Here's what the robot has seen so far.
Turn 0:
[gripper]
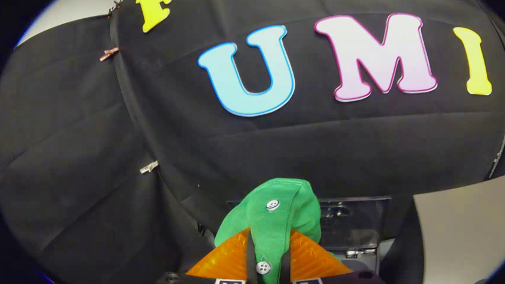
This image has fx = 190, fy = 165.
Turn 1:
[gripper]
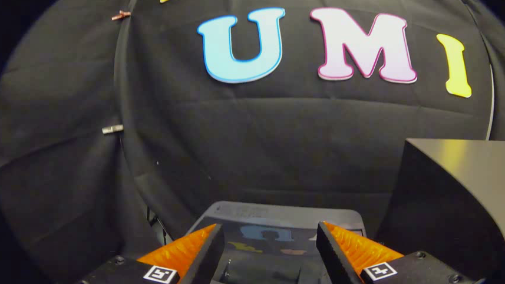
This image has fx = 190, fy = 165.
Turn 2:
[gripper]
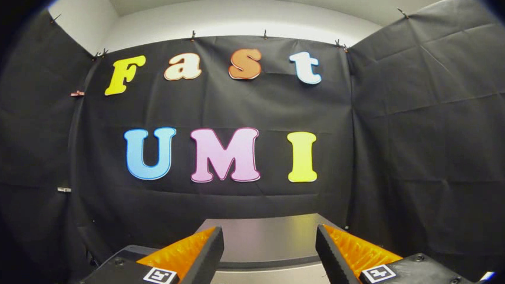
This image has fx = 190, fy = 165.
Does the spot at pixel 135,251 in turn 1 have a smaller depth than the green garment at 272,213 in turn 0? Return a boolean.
False
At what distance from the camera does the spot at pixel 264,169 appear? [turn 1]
~706 mm
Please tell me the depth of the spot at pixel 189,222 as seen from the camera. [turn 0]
~1056 mm
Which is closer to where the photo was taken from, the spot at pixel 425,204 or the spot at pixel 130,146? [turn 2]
The spot at pixel 425,204
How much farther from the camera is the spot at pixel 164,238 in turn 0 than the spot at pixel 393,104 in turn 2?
170 mm
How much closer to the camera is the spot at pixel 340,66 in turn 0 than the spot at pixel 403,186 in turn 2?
128 mm
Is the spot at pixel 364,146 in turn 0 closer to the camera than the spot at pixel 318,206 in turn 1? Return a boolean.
True
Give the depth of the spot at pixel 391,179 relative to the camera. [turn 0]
~588 mm
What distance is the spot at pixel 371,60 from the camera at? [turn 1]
~490 mm
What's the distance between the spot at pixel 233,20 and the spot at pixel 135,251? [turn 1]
~1408 mm
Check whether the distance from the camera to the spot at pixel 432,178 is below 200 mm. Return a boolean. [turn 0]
False
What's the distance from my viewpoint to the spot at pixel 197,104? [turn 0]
~743 mm
